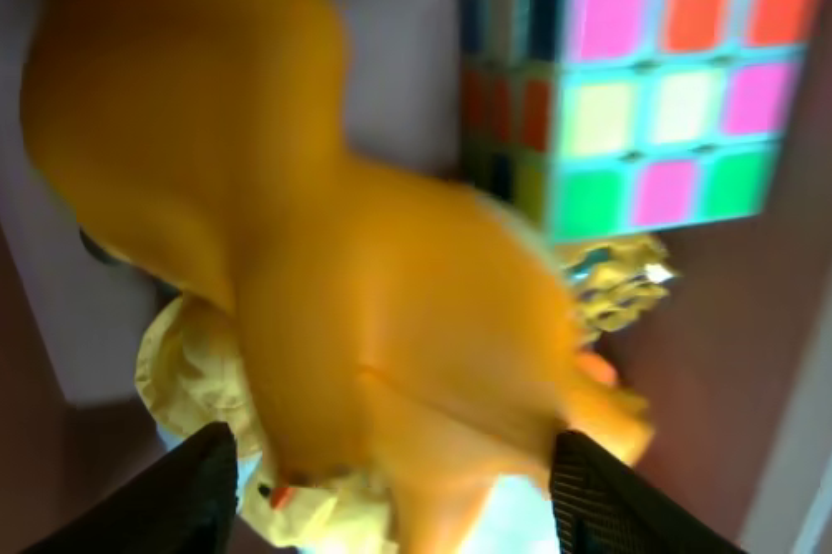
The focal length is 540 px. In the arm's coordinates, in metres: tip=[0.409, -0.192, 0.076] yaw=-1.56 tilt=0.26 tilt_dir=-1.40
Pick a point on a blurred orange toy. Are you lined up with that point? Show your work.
Blurred orange toy: pixel (362, 289)
Where the gripper would land: (391, 447)
Error right in the picture ≈ -0.003 m
Error up in the picture ≈ 0.029 m
Picture right, in the arm's axes = (cos(yaw), sin(yaw)) = (cos(-1.56), sin(-1.56)) = (0.011, -1.000)
Picture up, in the arm's axes = (-sin(yaw), cos(yaw)) = (1.000, 0.011)
Move = error right × picture right + error up × picture up = -0.003 × (0.011, -1.000) + 0.029 × (1.000, 0.011) = (0.029, 0.003) m
Target = tip + move = (0.409, -0.192) + (0.029, 0.003) = (0.438, -0.189) m
Distance to move = √(0.029² + 0.003²) = 0.029 m
Lined up (within 0.02 m)? 0.029 ≥ 0.02, so no
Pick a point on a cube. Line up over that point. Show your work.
Cube: pixel (661, 90)
Where the gripper would land: (391, 447)
Error right in the picture ≈ 0.062 m
Error up in the picture ≈ 0.057 m
Picture right, in the arm's axes = (cos(yaw), sin(yaw)) = (cos(-1.56), sin(-1.56)) = (0.011, -1.000)
Picture up, in the arm's axes = (-sin(yaw), cos(yaw)) = (1.000, 0.011)
Move = error right × picture right + error up × picture up = 0.062 × (0.011, -1.000) + 0.057 × (1.000, 0.011) = (0.058, -0.061) m
Target = tip + move = (0.409, -0.192) + (0.058, -0.061) = (0.467, -0.253) m
Distance to move = √(0.058² + (-0.061)²) = 0.084 m
Lined up before the move (within 0.02 m)? 0.084 ≥ 0.02, so no
